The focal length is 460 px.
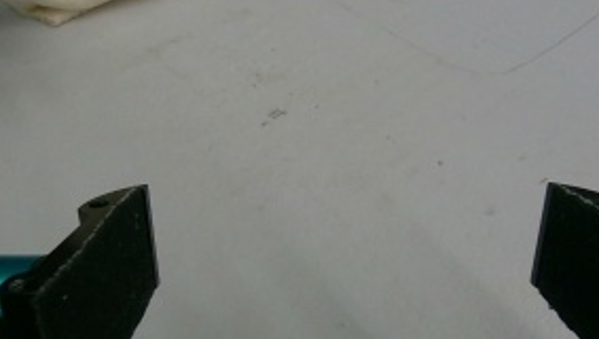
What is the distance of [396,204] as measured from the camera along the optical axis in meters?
0.193

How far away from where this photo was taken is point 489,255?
0.574 ft

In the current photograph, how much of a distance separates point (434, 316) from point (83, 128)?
0.186 meters

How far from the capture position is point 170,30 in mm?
293

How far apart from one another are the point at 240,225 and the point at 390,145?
0.081 metres

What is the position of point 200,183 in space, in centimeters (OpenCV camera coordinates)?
(-4.4, 0.6, 20.4)

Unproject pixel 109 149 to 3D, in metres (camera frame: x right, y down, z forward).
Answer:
(-0.091, -0.010, 0.220)

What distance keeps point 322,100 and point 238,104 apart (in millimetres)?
44

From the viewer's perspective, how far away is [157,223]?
189 mm

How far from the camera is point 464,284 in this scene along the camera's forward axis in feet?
0.546

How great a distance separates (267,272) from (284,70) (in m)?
0.128

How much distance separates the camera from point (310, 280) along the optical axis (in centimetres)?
16.9

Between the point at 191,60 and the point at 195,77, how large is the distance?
1.8cm

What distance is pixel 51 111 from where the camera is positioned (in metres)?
0.241

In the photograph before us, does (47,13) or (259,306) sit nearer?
(259,306)

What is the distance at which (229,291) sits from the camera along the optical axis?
6.57 inches

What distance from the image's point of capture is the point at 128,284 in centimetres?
8.6

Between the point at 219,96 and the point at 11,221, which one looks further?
the point at 219,96

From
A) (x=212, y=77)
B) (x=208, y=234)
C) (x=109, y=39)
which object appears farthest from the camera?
(x=109, y=39)

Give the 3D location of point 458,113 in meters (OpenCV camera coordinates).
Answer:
(0.080, -0.028, 0.233)

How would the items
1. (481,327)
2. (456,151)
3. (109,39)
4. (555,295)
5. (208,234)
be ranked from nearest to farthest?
(555,295)
(481,327)
(208,234)
(456,151)
(109,39)

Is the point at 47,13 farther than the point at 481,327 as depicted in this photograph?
Yes

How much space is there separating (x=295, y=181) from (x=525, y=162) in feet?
0.344
